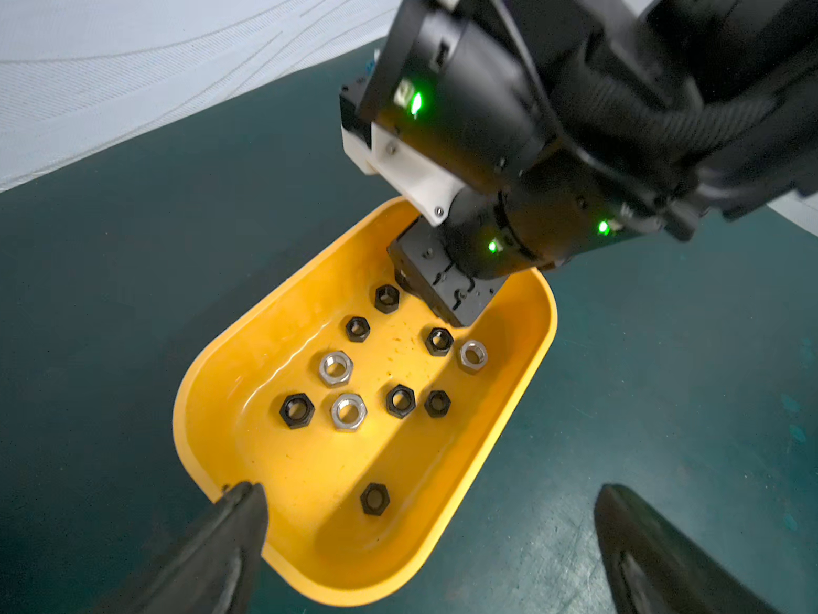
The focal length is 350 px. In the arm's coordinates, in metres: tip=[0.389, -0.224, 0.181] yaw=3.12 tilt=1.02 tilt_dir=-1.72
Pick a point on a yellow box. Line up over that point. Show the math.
Yellow box: pixel (347, 556)
Spot straight below the gripper: (384, 520)
Offset right in the image ≈ -0.022 m
Offset up in the image ≈ -0.018 m
Image right, in the arm's axes = (cos(yaw), sin(yaw)) = (cos(3.12), sin(3.12)) = (-1.000, 0.022)
Image up, in the arm's axes = (-sin(yaw), cos(yaw)) = (-0.022, -1.000)
Move = offset right · image right + offset up · image up = -0.022 · (-1.000, 0.022) + (-0.018) · (-0.022, -1.000) = (0.022, 0.018) m
Target = tip + move = (0.389, -0.224) + (0.022, 0.018) = (0.411, -0.206) m
Distance to move = √(0.022² + 0.018²) = 0.028 m
Already lined up (within 0.02 m)? 0.028 ≥ 0.02, so no
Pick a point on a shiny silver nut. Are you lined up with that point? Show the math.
Shiny silver nut: pixel (473, 355)
Spot straight below the gripper: (384, 520)
Offset right in the image ≈ 0.069 m
Offset up in the image ≈ 0.115 m
Image right, in the arm's axes = (cos(yaw), sin(yaw)) = (cos(3.12), sin(3.12)) = (-1.000, 0.022)
Image up, in the arm's axes = (-sin(yaw), cos(yaw)) = (-0.022, -1.000)
Move = offset right · image right + offset up · image up = 0.069 · (-1.000, 0.022) + 0.115 · (-0.022, -1.000) = (-0.072, -0.113) m
Target = tip + move = (0.389, -0.224) + (-0.072, -0.113) = (0.317, -0.337) m
Distance to move = √((-0.072)² + (-0.113)²) = 0.134 m
Lined up (within 0.02 m)? 0.134 ≥ 0.02, so no
